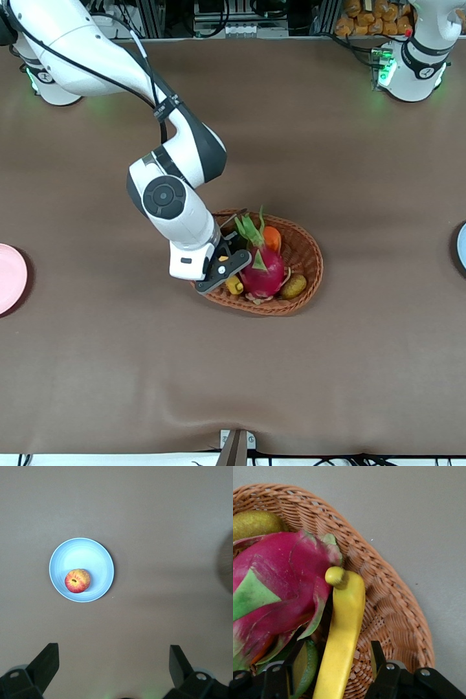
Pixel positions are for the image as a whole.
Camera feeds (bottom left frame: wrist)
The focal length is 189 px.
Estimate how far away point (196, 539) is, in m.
0.577
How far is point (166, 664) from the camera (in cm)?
65.6
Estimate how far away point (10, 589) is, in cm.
61.4
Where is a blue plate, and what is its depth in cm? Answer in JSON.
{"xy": [91, 561], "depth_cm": 58.7}
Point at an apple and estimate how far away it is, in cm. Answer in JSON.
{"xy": [78, 580], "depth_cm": 54.0}
